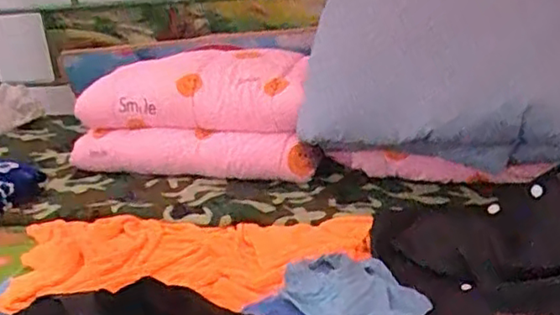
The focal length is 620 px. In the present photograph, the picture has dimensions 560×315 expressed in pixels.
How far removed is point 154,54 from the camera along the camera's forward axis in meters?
2.303

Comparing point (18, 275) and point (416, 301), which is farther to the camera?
point (18, 275)

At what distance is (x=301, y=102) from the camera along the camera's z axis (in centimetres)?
159.8

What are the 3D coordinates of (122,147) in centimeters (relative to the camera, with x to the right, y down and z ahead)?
(-44.6, -2.9, 177.0)

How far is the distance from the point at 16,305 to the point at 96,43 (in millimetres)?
1409

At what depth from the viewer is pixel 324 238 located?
4.326 feet

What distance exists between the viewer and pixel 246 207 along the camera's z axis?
147.1 centimetres

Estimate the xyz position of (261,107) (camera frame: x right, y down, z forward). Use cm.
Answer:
(-4.9, -13.0, 163.9)

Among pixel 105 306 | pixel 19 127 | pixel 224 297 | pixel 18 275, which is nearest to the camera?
pixel 105 306

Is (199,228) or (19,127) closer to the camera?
(199,228)

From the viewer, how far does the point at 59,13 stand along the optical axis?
2.215 meters

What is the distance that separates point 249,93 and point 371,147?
1.130 feet

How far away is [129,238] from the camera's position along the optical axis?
4.706 ft

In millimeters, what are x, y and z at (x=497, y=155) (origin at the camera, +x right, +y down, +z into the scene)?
(496, -4, 1423)

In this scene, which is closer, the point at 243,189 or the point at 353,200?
the point at 353,200

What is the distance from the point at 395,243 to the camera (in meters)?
1.311

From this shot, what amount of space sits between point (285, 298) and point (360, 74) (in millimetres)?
725

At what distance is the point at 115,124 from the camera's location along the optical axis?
1787 millimetres

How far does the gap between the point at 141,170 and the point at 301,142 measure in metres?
0.516

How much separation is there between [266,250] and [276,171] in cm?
41.8

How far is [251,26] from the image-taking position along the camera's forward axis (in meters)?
2.211

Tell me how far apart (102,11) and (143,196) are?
87.5 cm

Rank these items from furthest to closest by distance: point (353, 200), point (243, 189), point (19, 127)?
point (19, 127), point (243, 189), point (353, 200)
